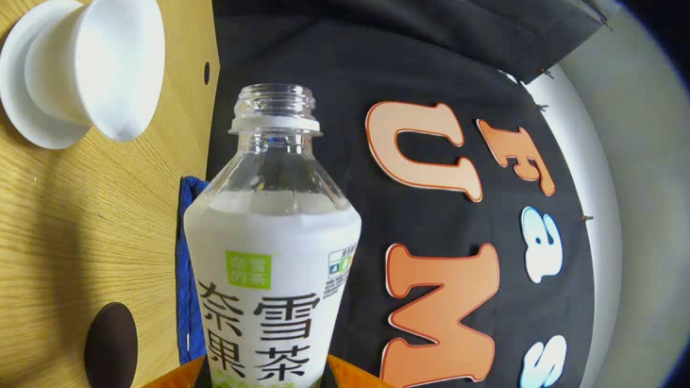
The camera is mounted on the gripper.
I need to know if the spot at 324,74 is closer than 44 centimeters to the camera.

No.

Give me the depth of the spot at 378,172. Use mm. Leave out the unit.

686

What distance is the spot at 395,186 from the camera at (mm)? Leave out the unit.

685

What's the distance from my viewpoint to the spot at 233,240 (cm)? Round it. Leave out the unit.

7

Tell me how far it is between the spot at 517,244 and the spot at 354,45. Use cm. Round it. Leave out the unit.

82

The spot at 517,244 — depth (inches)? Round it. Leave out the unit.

30

